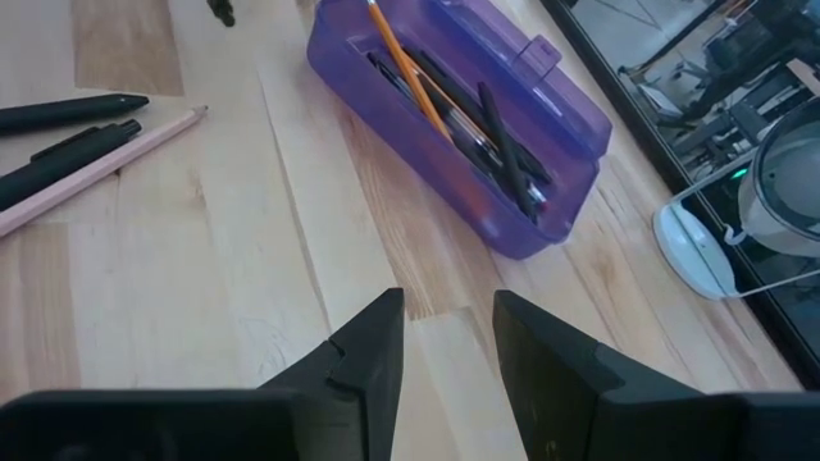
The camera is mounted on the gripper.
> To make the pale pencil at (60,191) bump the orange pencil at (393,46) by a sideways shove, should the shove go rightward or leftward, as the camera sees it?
rightward
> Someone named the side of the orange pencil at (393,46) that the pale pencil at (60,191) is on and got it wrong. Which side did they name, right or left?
right
